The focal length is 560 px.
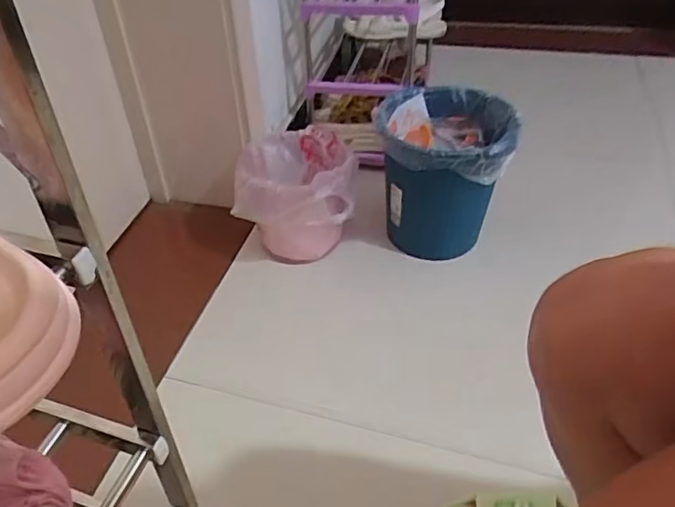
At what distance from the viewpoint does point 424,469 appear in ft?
2.542

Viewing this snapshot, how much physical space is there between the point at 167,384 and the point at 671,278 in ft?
2.342

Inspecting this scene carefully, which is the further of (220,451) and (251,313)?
(251,313)

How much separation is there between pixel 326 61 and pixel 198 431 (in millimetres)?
1002

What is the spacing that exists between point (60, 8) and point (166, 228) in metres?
0.501

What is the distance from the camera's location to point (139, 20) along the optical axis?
1061mm

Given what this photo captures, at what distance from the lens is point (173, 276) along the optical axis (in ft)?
3.910

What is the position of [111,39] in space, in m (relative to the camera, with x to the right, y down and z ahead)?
(-0.466, -0.441, 1.122)

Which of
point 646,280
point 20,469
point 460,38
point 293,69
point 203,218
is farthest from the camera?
point 460,38

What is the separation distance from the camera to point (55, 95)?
133.2 cm

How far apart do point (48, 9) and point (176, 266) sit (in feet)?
1.966

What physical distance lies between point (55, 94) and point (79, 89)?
77 mm

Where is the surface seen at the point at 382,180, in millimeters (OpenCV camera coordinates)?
(103, -173, 1345)

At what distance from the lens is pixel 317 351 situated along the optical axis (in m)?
1.028

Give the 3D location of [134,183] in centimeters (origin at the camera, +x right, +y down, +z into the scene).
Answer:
(-57.6, -20.0, 154.6)

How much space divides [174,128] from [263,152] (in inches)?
11.52

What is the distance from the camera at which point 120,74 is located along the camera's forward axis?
116.1 centimetres

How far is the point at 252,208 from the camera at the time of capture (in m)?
1.000

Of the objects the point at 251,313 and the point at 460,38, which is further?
the point at 460,38

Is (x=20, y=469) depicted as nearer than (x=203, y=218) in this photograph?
Yes

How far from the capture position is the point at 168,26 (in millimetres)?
1074

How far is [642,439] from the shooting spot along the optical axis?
349mm

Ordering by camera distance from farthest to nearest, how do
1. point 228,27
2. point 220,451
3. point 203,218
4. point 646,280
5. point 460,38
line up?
point 460,38 → point 203,218 → point 228,27 → point 220,451 → point 646,280
